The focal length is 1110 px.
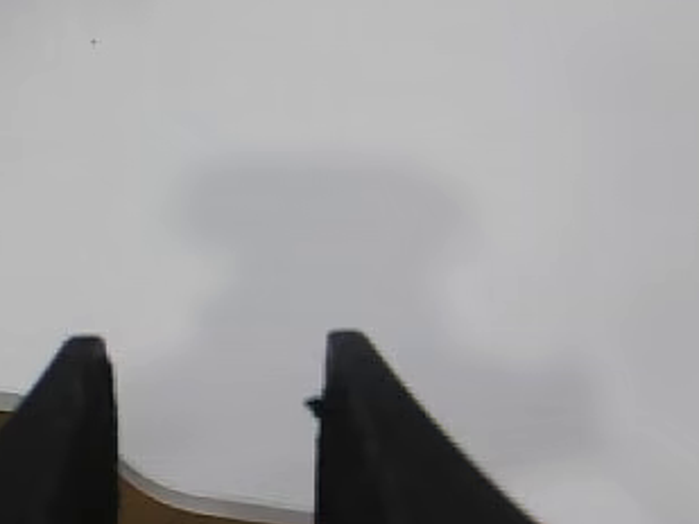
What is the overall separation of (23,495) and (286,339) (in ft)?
0.966

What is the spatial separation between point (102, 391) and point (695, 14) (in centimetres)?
42.2

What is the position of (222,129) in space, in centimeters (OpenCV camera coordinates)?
(-4.8, -5.0, 41.9)

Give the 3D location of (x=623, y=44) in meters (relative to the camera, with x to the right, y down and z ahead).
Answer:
(0.110, -0.089, 0.462)

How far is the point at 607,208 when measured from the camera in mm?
421

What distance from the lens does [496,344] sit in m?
0.388

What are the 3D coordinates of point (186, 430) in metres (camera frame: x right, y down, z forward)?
(-0.053, 0.054, 0.359)

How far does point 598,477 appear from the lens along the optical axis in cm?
36.9

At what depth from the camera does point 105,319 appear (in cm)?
37.4

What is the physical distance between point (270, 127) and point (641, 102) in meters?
0.146

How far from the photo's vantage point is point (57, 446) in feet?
0.299

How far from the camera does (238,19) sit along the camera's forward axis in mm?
447

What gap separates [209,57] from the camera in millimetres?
435

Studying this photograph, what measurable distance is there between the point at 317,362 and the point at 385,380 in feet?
0.897

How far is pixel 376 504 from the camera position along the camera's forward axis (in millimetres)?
88

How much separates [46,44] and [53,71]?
0.015 metres

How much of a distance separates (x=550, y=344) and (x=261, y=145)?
0.414 ft

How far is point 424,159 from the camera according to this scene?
1.388 feet
